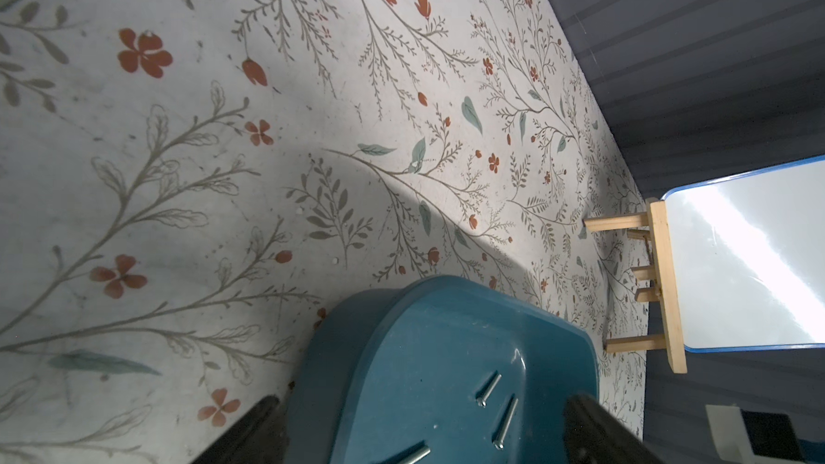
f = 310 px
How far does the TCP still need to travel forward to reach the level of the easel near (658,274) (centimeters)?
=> 25.8 centimeters
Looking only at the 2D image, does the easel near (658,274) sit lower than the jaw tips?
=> no
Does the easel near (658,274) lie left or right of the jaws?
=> right
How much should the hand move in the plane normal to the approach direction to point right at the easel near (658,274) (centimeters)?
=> right: 29.2 centimeters; down: 12.5 centimeters
